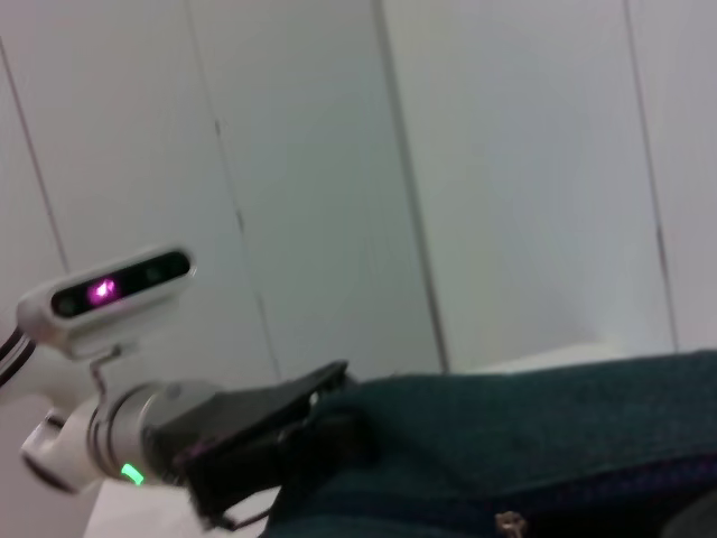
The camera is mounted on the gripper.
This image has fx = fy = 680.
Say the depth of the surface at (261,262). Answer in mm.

1233 mm

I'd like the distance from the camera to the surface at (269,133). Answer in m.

1.204 m

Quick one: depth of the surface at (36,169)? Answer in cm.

115.9 cm

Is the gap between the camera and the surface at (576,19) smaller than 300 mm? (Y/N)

N

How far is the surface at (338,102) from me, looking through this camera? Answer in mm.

1213 mm

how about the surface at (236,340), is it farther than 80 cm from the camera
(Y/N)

Y

